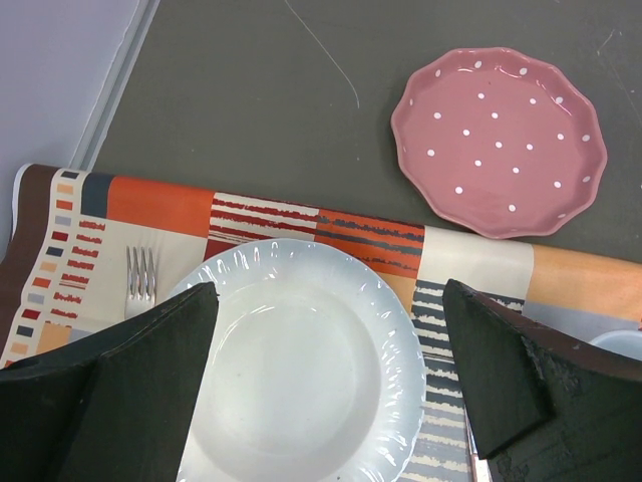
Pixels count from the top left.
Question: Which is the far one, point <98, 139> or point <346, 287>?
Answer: Point <98, 139>.

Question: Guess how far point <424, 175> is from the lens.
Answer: About 35.9cm.

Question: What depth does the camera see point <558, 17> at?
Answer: About 42.5cm.

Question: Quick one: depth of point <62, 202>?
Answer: About 34.3cm.

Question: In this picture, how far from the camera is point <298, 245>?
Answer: About 30.6cm.

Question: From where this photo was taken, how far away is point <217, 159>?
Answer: About 37.1cm.

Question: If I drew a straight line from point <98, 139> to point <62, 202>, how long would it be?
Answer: About 7.4cm.

